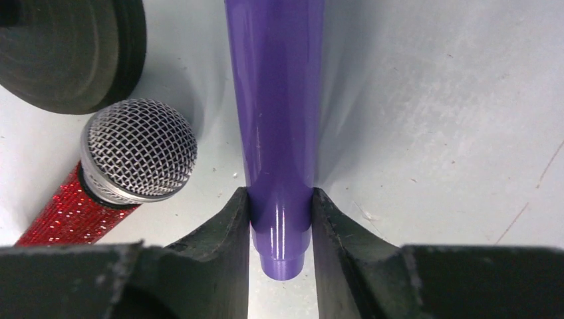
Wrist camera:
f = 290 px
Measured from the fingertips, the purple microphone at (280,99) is 6.4 centimeters away.
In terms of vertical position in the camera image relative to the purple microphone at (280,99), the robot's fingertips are further down.
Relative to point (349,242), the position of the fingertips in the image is higher.
